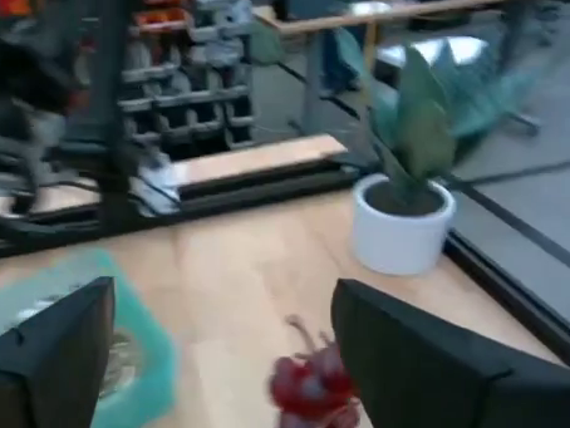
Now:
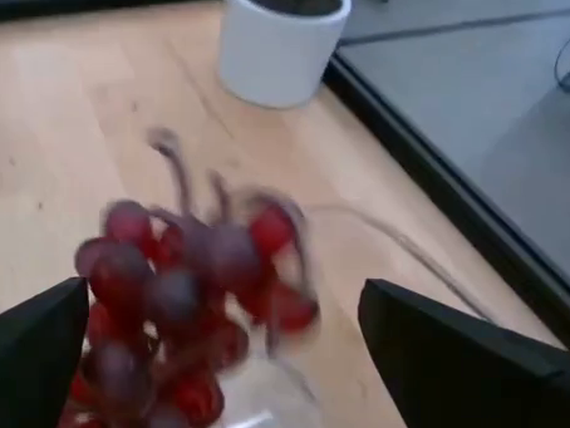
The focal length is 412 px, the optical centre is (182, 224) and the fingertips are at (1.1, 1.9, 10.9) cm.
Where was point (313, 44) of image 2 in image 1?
[424, 234]
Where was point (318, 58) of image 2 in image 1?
[431, 242]
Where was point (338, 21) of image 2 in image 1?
[445, 217]
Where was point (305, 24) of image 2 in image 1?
[416, 222]
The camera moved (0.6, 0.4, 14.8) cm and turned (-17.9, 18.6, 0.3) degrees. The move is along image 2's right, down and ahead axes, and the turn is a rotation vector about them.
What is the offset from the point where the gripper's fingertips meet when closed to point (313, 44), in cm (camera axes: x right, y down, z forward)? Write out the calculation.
In image 1: (424, 234)
Lens distortion: small
With the camera's turn undone = (424, 234) rotated by (17.9, -18.6, -0.3) degrees = (273, 107)
Shift in y = 107 - 44 = 63 px
Pixels from centre = 107 - 224 = -117 px
Depth = (focal length * move down - pixels from centre * move ahead) / shift = (412 * 0.4 - (-117) * 14.8) / 63 = (164.8 - (-1731.6)) / 63 = 1896.4 / 63 = 30.1 cm
Right of the camera = (x - centre x) * depth / focal length = (313 - 182) * 30.1 / 412 = 9.6 cm
Down from the camera = (y - centre y) * depth / focal length = (44 - 224) * 30.1 / 412 = -13.2 cm
Offset = (right, down, depth) - fingertips = (9.6, -13.2, 30.1) - (1.1, 1.9, 10.9) = (8.5, -15.1, 19.2) cm
Would the fingertips close on that exact spot? no
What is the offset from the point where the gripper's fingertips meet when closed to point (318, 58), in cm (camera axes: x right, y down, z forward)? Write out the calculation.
In image 1: (431, 242)
Lens distortion: small
With the camera's turn undone = (431, 242) rotated by (17.9, -18.6, -0.3) degrees = (278, 115)
Shift in y = 115 - 58 = 57 px
Pixels from centre = 115 - 224 = -109 px
Depth = (focal length * move down - pixels from centre * move ahead) / shift = (412 * 0.4 - (-109) * 14.8) / 57 = (164.8 - (-1613.2)) / 57 = 1778 / 57 = 31.2 cm
Right of the camera ~ 10.4 cm
Down from the camera ~ -12.7 cm
Offset = (right, down, depth) - fingertips = (10.4, -12.7, 31.2) - (1.1, 1.9, 10.9) = (9.3, -14.6, 20.3) cm
Would the fingertips close on that exact spot? no
